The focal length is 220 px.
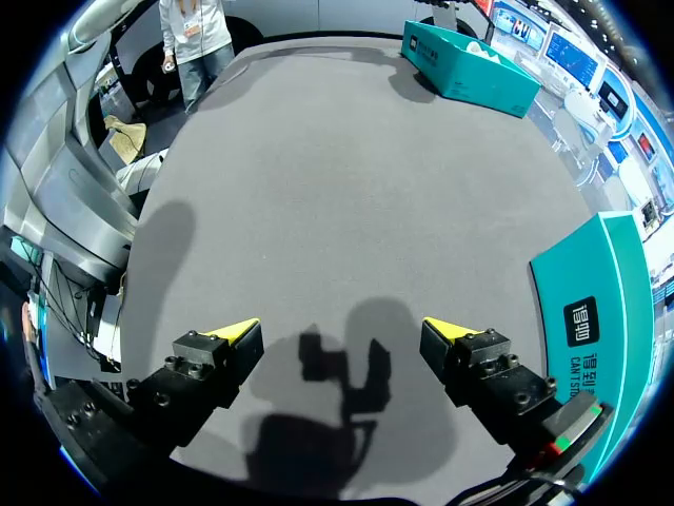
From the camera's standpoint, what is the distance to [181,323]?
20.5cm

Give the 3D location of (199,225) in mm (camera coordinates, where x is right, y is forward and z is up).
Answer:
(-194, 261, 24)

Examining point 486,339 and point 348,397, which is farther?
point 348,397

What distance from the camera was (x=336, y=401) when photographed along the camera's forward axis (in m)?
0.179

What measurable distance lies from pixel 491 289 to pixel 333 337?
0.641 feet

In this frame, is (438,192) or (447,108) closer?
(438,192)

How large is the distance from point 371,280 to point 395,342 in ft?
0.229

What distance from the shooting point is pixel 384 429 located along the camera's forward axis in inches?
6.44

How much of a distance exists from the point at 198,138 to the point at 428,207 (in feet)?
1.433

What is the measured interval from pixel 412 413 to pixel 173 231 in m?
0.380

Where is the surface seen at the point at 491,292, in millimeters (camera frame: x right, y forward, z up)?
(182, 223, -60)

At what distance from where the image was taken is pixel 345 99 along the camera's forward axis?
1.256 ft

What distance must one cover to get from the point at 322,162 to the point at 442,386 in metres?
0.320

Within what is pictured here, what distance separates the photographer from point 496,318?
209 mm

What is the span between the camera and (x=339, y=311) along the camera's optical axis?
0.718 feet

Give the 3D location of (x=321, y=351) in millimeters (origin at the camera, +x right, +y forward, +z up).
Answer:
(-20, 202, -107)

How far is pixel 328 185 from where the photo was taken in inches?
11.26

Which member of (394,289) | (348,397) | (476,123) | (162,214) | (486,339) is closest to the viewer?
(486,339)

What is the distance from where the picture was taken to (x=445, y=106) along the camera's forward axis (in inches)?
15.30

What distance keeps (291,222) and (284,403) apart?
20.3cm

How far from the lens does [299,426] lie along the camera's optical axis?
16.5 cm

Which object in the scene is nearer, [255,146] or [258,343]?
[258,343]

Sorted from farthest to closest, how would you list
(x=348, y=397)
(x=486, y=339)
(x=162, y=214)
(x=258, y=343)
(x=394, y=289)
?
(x=162, y=214) > (x=394, y=289) > (x=348, y=397) > (x=258, y=343) > (x=486, y=339)
